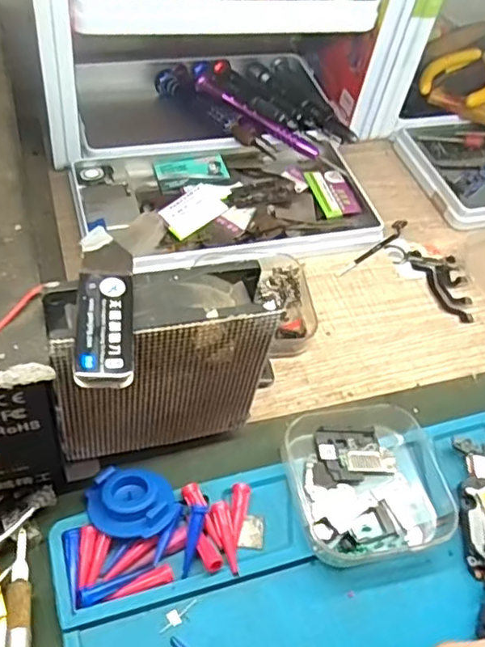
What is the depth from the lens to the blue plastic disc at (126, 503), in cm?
23.9
